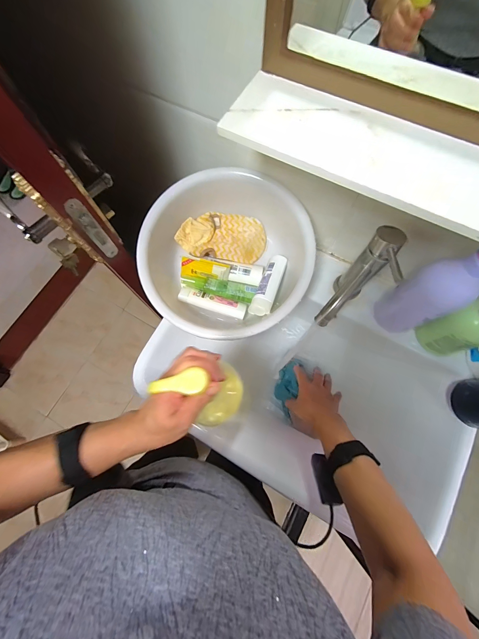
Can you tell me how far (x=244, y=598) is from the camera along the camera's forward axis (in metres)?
0.201

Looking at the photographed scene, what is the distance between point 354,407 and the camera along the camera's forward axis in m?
0.679

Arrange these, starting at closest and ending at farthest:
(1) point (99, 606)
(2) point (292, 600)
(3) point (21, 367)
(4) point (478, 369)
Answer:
(1) point (99, 606) → (2) point (292, 600) → (4) point (478, 369) → (3) point (21, 367)

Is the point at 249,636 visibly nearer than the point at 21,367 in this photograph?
Yes

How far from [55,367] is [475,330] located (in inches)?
63.65

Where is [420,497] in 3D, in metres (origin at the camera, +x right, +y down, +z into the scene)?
(0.323, 0.316, 0.520)

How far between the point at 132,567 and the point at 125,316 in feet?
4.512

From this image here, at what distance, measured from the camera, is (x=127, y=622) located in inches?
7.14

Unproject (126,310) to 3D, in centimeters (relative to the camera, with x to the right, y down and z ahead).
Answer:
(-61.1, -5.2, 144.7)

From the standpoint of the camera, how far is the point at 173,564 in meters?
0.211

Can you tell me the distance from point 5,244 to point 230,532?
6.546 feet

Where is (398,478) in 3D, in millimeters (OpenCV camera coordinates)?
(306, 304, 558)

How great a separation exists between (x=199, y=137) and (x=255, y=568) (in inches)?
25.25

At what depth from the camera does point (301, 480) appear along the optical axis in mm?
510

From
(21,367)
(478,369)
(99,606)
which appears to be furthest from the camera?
(21,367)

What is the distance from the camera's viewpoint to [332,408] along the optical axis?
0.517m

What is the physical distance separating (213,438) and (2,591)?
0.359 m

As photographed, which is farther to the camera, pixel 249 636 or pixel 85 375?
pixel 85 375

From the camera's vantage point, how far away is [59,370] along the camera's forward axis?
4.485ft

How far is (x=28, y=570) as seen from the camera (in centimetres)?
18.1

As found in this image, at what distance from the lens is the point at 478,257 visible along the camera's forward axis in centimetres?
35.1

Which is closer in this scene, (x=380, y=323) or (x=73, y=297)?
(x=380, y=323)

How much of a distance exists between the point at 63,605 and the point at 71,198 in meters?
0.380
